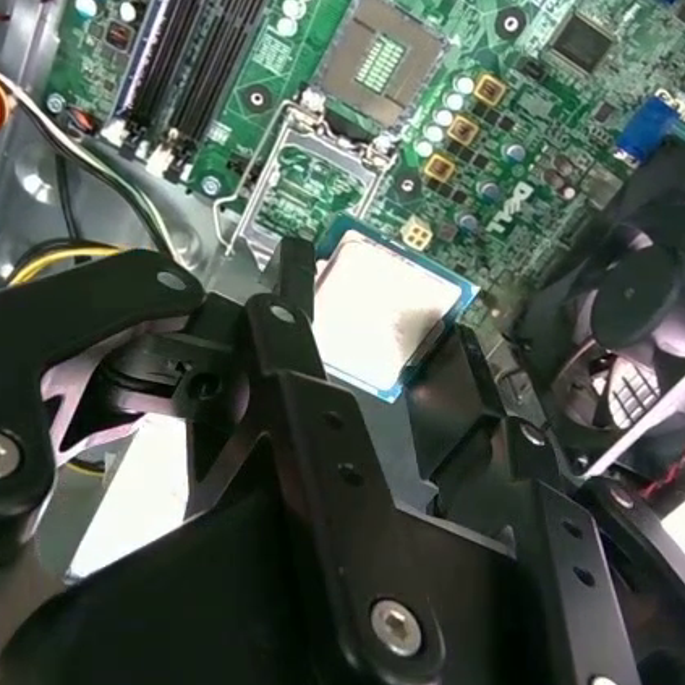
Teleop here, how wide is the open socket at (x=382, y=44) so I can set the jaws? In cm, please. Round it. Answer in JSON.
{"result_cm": 4}

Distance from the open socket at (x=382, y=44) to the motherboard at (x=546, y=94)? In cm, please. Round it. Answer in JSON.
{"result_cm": 7}

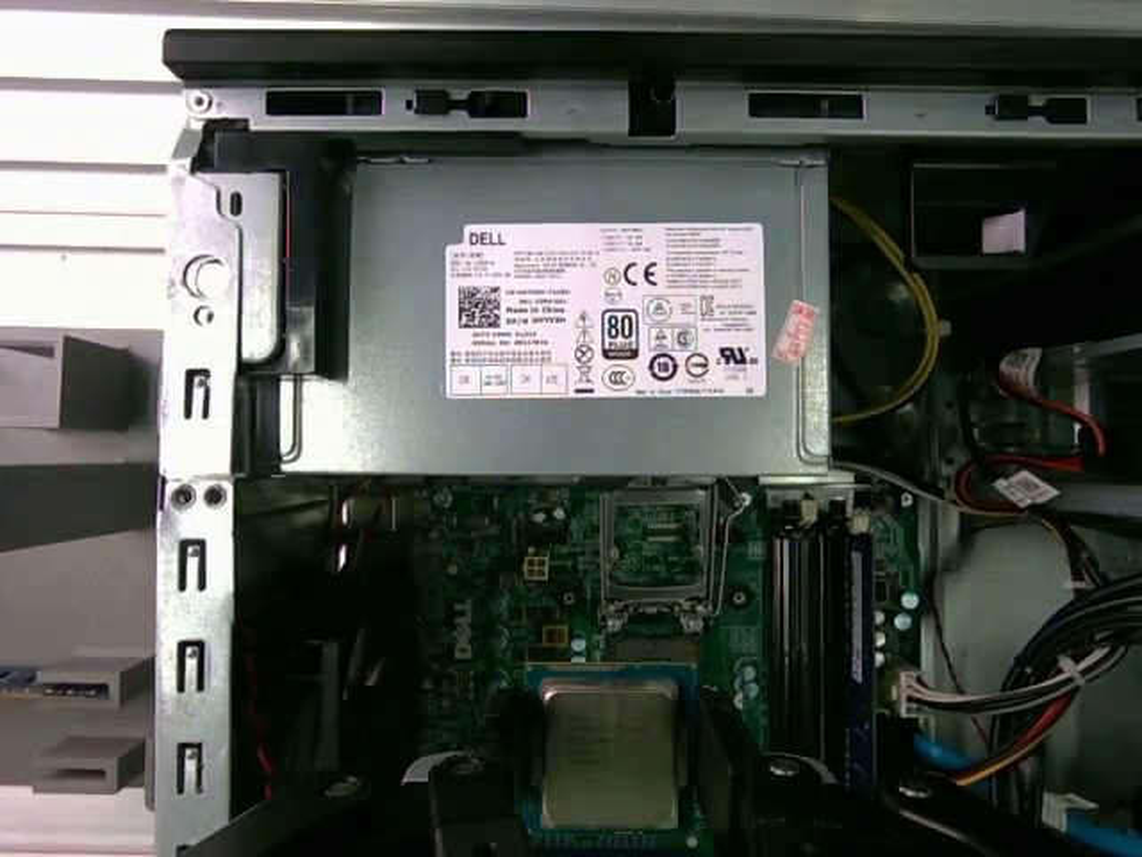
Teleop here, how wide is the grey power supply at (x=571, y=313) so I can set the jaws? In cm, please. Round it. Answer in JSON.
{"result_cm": 8}

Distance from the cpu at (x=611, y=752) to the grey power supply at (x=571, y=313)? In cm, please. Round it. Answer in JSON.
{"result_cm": 10}

